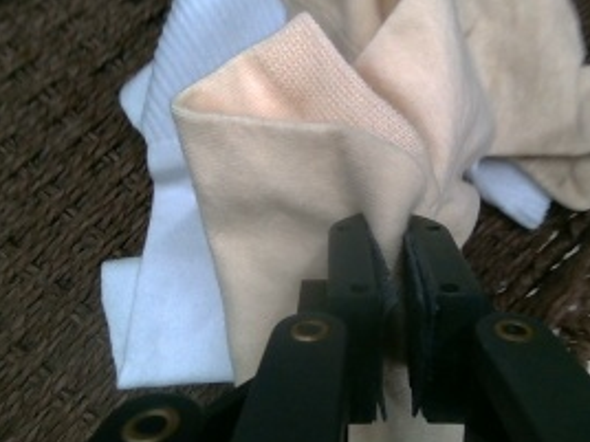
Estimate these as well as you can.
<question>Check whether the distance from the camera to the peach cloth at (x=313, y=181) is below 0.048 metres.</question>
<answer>no</answer>
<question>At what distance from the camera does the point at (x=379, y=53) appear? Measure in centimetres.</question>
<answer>13.7 centimetres</answer>
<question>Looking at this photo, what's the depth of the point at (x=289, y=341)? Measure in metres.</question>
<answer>0.070 metres</answer>
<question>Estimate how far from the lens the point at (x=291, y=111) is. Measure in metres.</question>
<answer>0.121 metres</answer>
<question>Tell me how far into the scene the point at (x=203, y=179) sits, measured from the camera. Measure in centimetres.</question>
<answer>11.8 centimetres</answer>
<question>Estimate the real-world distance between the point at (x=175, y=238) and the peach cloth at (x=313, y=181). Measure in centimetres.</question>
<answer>8.6 centimetres</answer>
